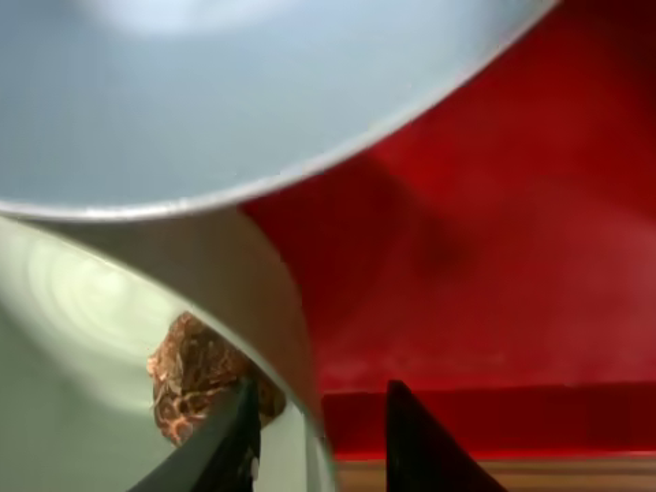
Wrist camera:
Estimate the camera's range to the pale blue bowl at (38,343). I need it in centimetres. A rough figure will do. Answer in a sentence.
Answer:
The picture puts the pale blue bowl at (38,343) at a depth of 15 centimetres.
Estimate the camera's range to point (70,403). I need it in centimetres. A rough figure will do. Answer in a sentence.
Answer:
The picture puts point (70,403) at a depth of 15 centimetres.
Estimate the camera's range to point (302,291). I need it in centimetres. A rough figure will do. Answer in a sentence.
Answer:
The picture puts point (302,291) at a depth of 13 centimetres.
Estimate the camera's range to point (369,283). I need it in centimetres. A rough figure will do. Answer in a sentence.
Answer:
The picture puts point (369,283) at a depth of 12 centimetres.
